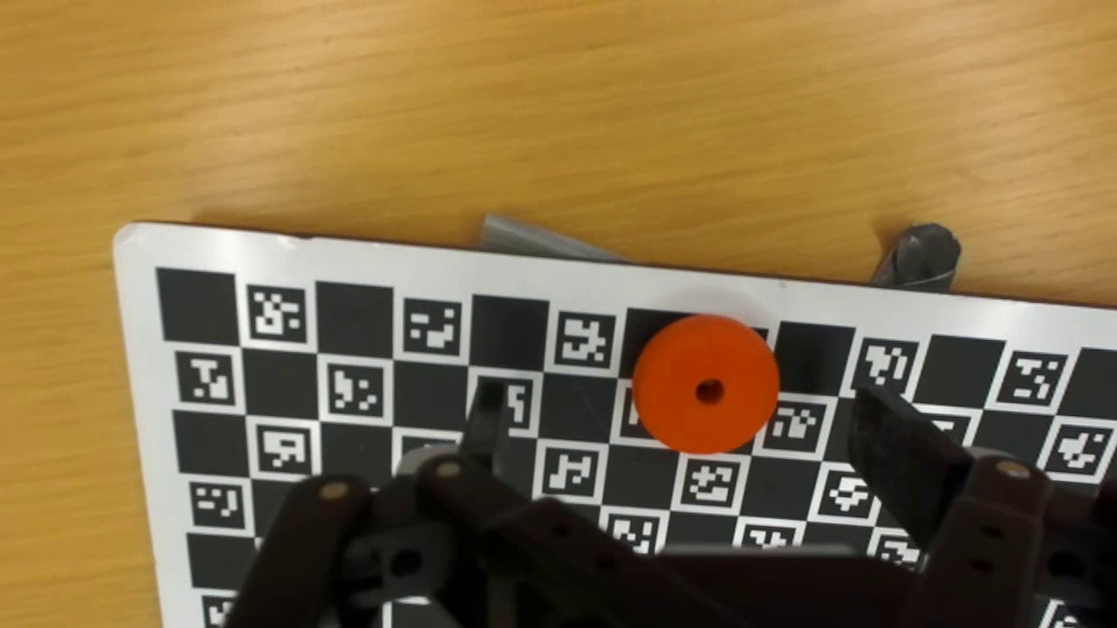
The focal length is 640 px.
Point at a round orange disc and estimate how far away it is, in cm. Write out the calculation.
Location: (686, 366)
Edge pixels: (632, 384), (779, 384)
Size in pixels = 779 - 632 = 147 px
Physical size ~ 3.7 cm
Depth = focal length * physical size / size in pixels = 640 * 3.7 / 147 = 16.1 cm
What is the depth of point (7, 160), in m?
0.17
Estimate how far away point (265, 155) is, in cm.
17.4
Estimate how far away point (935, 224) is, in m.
0.17
